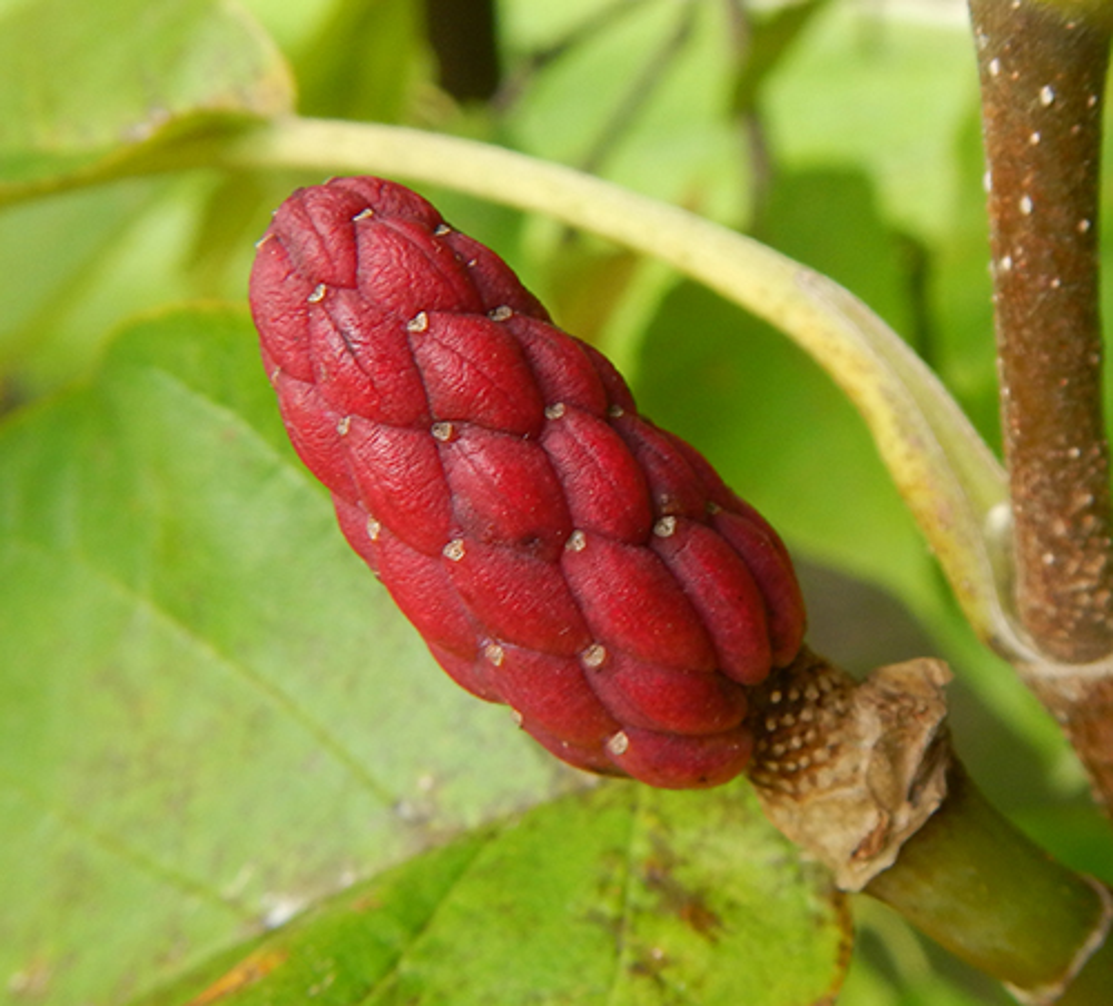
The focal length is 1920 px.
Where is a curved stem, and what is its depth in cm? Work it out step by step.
Position in the image: (746, 279)
Endpoints: (292, 119), (1000, 486)
Size in pixels = sqrt((1000 - 292)**2 + (486 - 119)**2) = 797 px
Actual size ~ 8.9 cm
Distance from the camera = focal length * actual size / size in pixels = 1920 * 8.9 / 797 = 21.4 cm
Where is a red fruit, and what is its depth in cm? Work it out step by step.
Position in the image: (519, 490)
Endpoints: (279, 210), (746, 757)
Size in pixels = sqrt((746 - 279)**2 + (757 - 210)**2) = 719 px
Actual size ~ 6.7 cm
Distance from the camera = focal length * actual size / size in pixels = 1920 * 6.7 / 719 = 17.9 cm
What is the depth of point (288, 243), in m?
0.18
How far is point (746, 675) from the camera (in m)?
0.19
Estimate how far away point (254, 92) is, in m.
0.27
